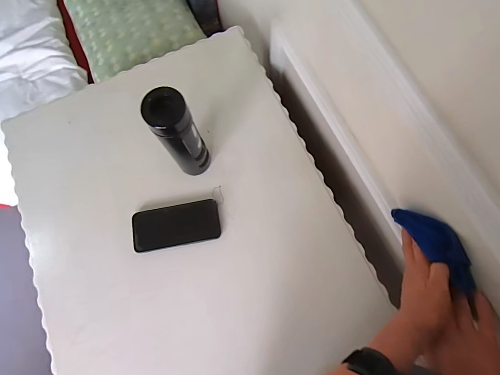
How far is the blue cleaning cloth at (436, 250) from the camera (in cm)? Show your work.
Opposite edges: (396, 208), (471, 295)
Actual size across the line of sight ≈ 15.9 cm
Size in the image = √((471 - 396)² + (295 - 208)²) = 115 px
Focal length ≈ 310 px
Depth = focal length × actual size / size in the image = 310 × 15.9 / 115 = 42.9 cm
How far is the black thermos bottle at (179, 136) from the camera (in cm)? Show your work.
Opposite edges: (153, 89), (197, 175)
Actual size across the line of sight ≈ 16.7 cm
Size in the image = √((197 - 153)² + (175 - 89)²) = 97 px
Depth = focal length × actual size / size in the image = 310 × 16.7 / 97 = 53.4 cm
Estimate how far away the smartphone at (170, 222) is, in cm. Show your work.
Opposite edges: (132, 233), (219, 218)
Actual size across the line of sight ≈ 16.9 cm
Size in the image = √((219 - 132)² + (233 - 218)²) = 88 px
Depth = focal length × actual size / size in the image = 310 × 16.9 / 88 = 59.5 cm
